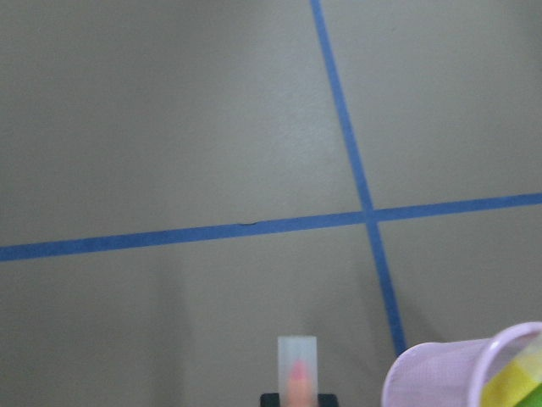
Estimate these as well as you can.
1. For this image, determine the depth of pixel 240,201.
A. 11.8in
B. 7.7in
A
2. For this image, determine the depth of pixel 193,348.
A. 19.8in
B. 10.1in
B
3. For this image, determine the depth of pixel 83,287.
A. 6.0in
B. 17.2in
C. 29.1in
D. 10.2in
D
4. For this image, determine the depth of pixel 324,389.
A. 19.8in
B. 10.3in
B
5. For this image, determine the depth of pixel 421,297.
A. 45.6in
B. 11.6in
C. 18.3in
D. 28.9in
B
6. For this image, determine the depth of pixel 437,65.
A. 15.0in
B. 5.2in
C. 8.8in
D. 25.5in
A
